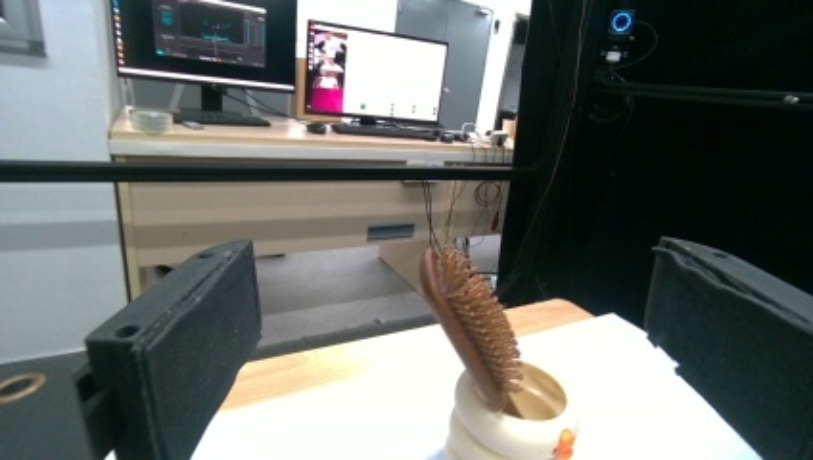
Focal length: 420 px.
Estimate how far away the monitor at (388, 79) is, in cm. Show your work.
Actual span ~ 59.6 cm
Edges: (308, 66), (441, 88)
Span in the image = sqrt((441 - 308)**2 + (88 - 66)**2) = 135 px
Depth = focal length * actual span / span in the image = 420 * 59.6 / 135 = 185.4 cm
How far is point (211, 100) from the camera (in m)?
1.66
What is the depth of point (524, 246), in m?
1.61
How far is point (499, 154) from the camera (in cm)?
177.1
